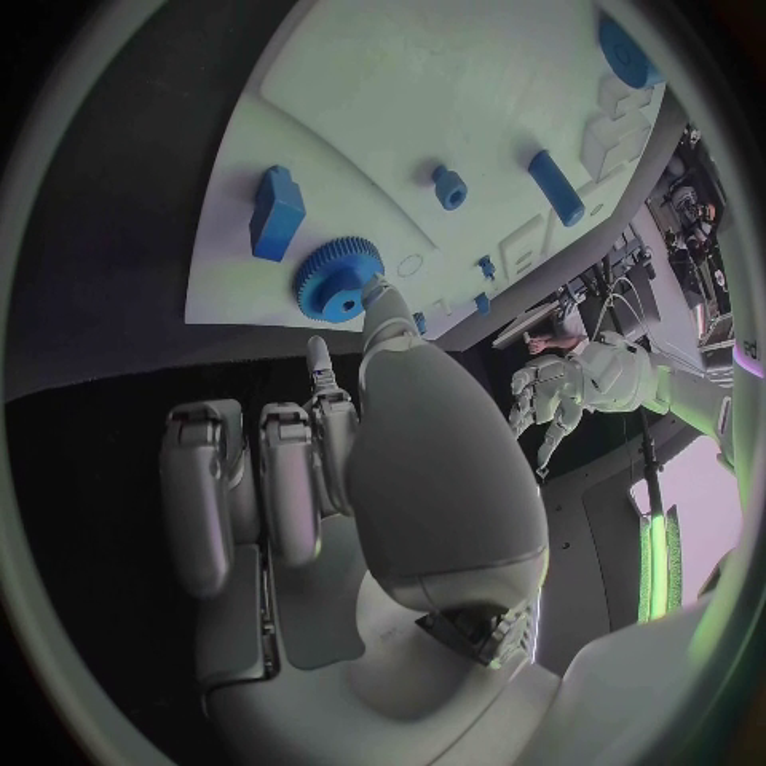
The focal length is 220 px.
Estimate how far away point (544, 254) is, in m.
0.232
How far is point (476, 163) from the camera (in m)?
0.081
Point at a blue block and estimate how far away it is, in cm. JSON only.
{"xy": [273, 213], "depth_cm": 5.9}
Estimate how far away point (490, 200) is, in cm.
11.1
